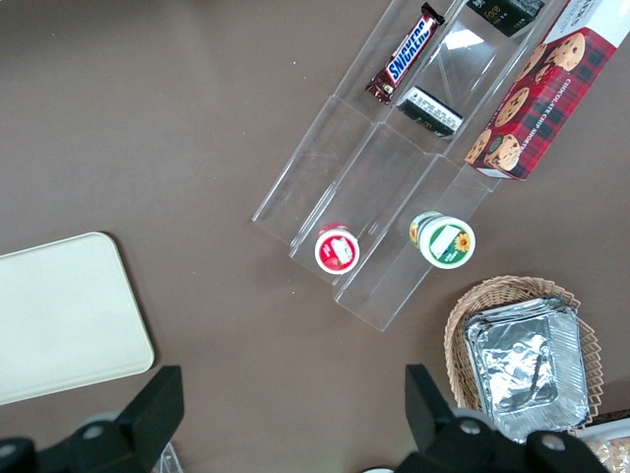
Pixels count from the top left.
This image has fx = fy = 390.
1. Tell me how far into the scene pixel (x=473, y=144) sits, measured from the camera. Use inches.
21.7
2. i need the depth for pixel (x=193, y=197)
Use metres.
0.600
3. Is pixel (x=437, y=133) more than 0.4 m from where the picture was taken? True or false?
true
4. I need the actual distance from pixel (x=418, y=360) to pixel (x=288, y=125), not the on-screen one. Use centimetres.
44.3
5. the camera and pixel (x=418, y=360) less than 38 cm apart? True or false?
false
